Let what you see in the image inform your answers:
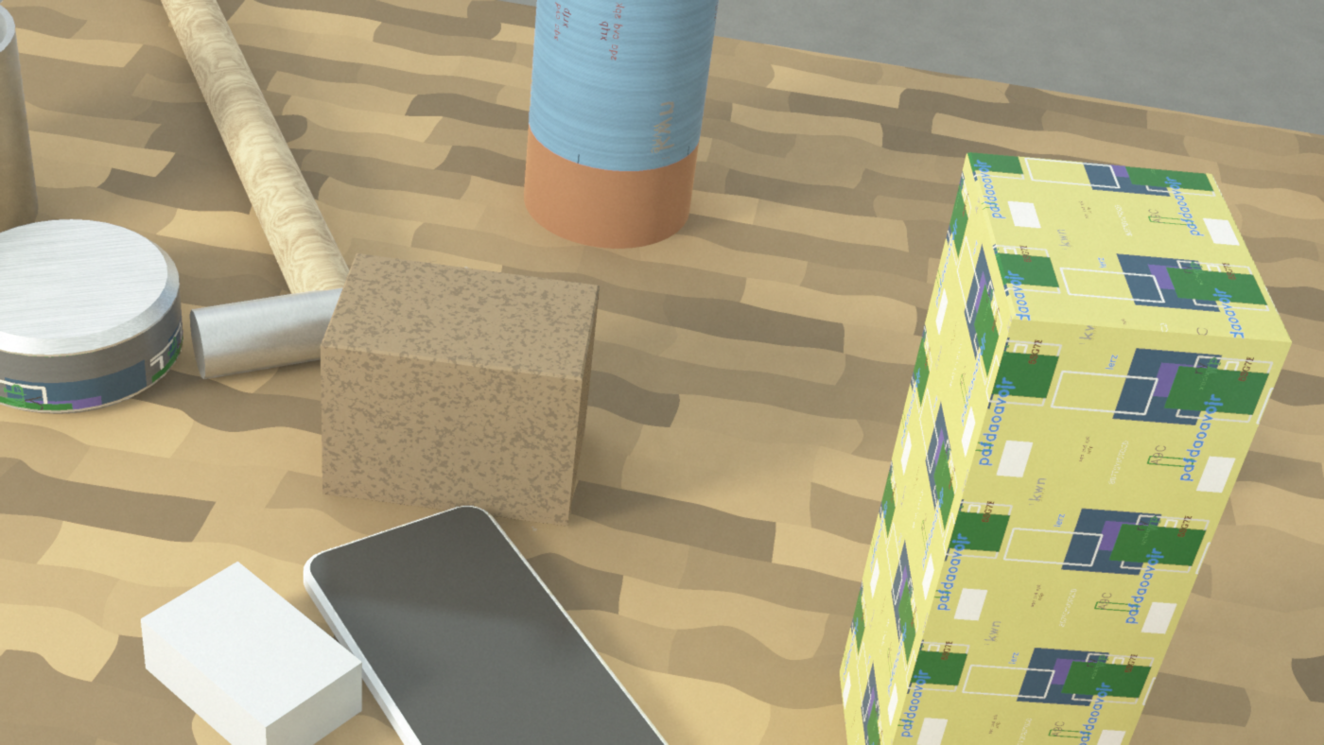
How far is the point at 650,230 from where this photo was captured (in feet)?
2.561

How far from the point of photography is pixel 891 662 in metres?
0.514

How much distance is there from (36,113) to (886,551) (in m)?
0.487

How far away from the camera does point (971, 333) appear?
45.0 cm

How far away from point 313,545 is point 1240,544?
34.3 cm

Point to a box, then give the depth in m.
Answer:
(457, 388), 0.602 m

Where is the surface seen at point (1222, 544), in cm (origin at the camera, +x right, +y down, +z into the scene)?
(21.1, 6.5, 66.8)

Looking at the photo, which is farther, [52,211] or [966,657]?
[52,211]

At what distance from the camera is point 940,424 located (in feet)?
1.562

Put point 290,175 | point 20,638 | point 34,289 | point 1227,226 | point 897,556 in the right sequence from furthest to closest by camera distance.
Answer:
point 290,175, point 34,289, point 20,638, point 897,556, point 1227,226

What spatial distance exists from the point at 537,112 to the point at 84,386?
0.745 ft

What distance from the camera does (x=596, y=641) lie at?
1.952 feet

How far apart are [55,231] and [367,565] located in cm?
20.0

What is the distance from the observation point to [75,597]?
1.922 feet

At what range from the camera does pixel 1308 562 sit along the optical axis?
26.18 inches

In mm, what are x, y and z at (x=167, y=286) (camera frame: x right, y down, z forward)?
(-186, -32, 668)

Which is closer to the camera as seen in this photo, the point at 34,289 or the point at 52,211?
the point at 34,289

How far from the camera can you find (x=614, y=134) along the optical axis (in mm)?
745
